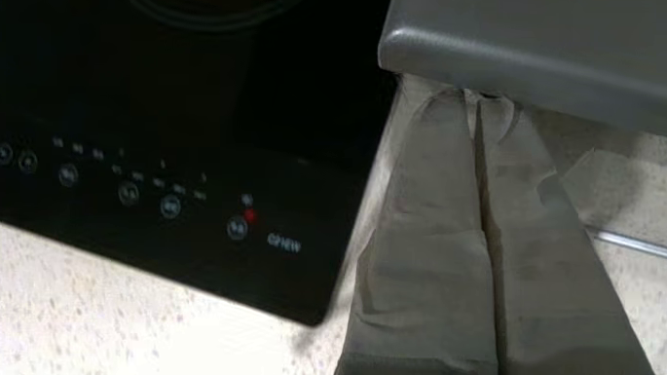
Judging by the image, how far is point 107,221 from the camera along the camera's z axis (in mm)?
416

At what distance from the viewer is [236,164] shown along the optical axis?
401mm

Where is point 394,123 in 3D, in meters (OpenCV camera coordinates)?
(0.038, -0.039, 0.378)

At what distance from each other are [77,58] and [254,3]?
0.126 metres

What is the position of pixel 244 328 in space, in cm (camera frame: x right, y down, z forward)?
(-5.1, 8.4, 39.0)

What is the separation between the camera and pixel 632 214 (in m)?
0.348

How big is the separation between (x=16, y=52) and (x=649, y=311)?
0.441 m

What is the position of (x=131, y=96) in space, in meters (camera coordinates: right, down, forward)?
(-0.130, -0.060, 0.424)

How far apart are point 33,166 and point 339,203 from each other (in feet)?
0.676

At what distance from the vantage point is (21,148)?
0.438 meters

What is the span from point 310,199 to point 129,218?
0.384ft

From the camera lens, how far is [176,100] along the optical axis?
0.416 metres

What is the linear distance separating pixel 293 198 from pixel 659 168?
218mm

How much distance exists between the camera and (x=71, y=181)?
0.426 metres

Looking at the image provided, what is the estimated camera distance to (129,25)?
0.431m

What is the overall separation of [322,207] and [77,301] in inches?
6.57

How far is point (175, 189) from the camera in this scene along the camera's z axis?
0.409 meters

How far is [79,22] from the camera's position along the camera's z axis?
441 mm
